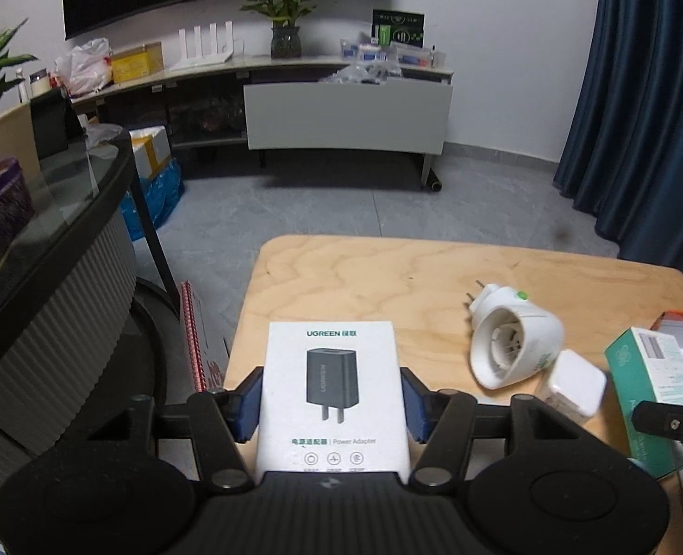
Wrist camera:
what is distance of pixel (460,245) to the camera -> 32.9 cm
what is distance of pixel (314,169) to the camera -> 129.9 cm
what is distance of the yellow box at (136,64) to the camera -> 97.9 cm
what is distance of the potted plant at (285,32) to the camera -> 95.8 cm
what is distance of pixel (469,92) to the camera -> 129.8 cm
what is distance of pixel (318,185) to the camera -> 120.4 cm
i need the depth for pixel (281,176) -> 125.1 cm
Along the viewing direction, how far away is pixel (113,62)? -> 94.9 cm
